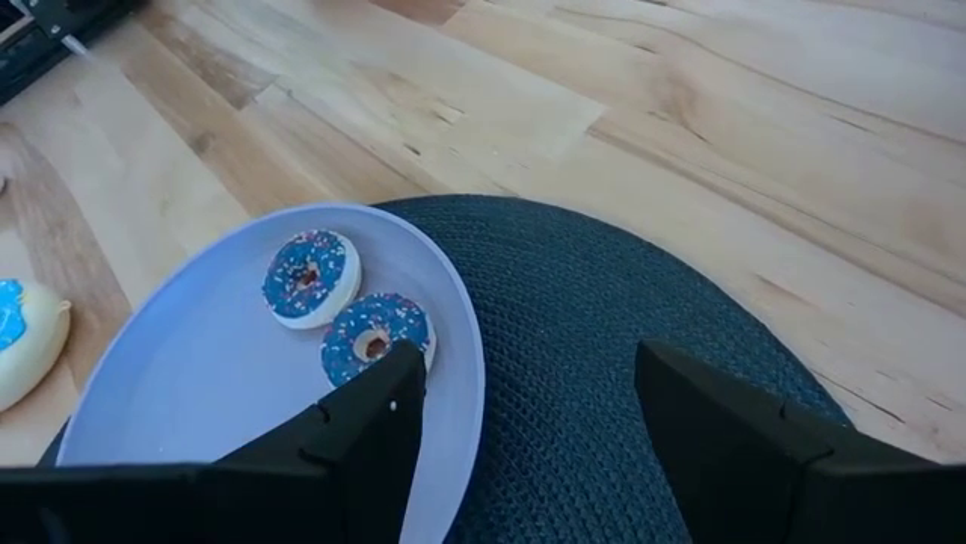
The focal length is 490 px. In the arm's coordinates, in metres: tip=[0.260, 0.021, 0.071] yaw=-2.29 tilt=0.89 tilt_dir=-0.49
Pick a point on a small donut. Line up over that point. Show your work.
Small donut: pixel (384, 319)
Spot straight below the gripper: (574, 430)
Error right in the picture ~ -0.073 m
Error up in the picture ~ 0.046 m
Picture right, in the arm's axes = (cos(yaw), sin(yaw)) = (cos(-2.29), sin(-2.29)) = (-0.659, -0.752)
Picture up, in the arm's axes = (-sin(yaw), cos(yaw)) = (0.752, -0.659)
Move = error right * picture right + error up * picture up = -0.073 * (-0.659, -0.752) + 0.046 * (0.752, -0.659) = (0.083, 0.025) m
Goal = tip + move = (0.260, 0.021) + (0.083, 0.025) = (0.343, 0.046) m
Distance to move = sqrt(0.083**2 + 0.025**2) = 0.087 m
Lined up before the move (within 0.02 m)? 0.087 >= 0.02, so no
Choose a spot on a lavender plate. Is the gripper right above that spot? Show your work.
Lavender plate: pixel (206, 375)
Spot straight below the gripper: (574, 430)
Error right in the picture ~ -0.174 m
Error up in the picture ~ 0.033 m
Picture right, in the arm's axes = (cos(yaw), sin(yaw)) = (cos(-2.29), sin(-2.29)) = (-0.659, -0.752)
Picture up, in the arm's axes = (-sin(yaw), cos(yaw)) = (0.752, -0.659)
Move = error right * picture right + error up * picture up = -0.174 * (-0.659, -0.752) + 0.033 * (0.752, -0.659) = (0.139, 0.109) m
Goal = tip + move = (0.260, 0.021) + (0.139, 0.109) = (0.399, 0.130) m
Distance to move = sqrt(0.139**2 + 0.109**2) = 0.177 m
Lined up (within 0.02 m)? 0.177 >= 0.02, so no
